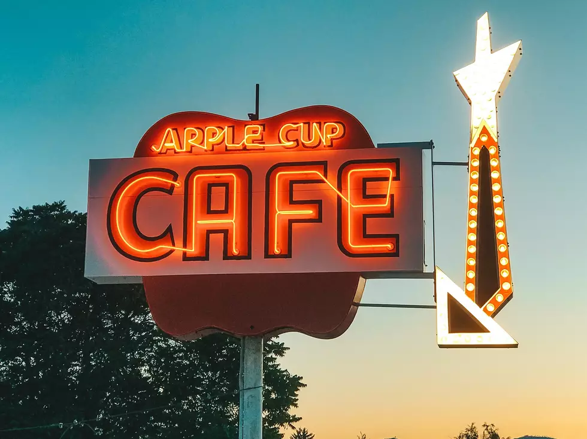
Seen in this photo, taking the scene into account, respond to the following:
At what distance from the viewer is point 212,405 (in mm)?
36094

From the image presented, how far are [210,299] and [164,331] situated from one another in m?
0.99

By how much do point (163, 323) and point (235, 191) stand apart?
2.69 meters

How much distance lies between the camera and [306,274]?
50.2ft

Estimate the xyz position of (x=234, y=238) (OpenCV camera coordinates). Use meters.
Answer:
(-1.06, 0.35, 15.65)

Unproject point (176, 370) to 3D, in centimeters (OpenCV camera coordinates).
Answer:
(-500, 649, 3750)

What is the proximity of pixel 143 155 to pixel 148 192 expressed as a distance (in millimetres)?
794

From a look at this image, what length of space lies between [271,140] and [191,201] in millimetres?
1840

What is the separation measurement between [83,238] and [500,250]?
1031 inches

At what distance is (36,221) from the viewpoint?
3841cm

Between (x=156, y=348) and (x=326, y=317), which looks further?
(x=156, y=348)

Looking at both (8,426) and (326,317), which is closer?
(326,317)

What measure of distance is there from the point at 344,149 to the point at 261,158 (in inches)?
59.9

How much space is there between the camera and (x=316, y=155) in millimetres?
15758

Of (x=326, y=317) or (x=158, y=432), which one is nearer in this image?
(x=326, y=317)

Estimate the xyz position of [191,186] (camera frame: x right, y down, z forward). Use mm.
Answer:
(-1862, -610, 16031)

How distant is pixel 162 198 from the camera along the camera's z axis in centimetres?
1603

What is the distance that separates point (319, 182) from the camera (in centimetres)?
1563

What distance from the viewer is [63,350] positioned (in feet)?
120

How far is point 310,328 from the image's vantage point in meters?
14.9

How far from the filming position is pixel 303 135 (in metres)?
16.0
